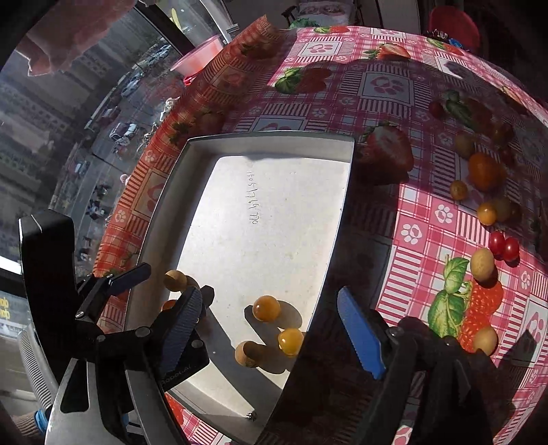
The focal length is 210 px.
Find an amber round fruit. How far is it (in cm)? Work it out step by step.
Location: (267, 308)
Edges: (252, 307), (280, 310)
Span in pixels = √((280 - 252)² + (310 - 307)²) = 28 px
Physical span ≈ 2.3 cm
Depth = focal length · physical span / span in pixels = 210 · 2.3 / 28 = 17.2 cm
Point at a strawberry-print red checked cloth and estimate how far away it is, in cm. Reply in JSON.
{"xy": [370, 84], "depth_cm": 20.7}
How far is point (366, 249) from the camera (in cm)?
16.4
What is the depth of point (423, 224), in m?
0.148
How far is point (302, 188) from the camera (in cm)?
19.9
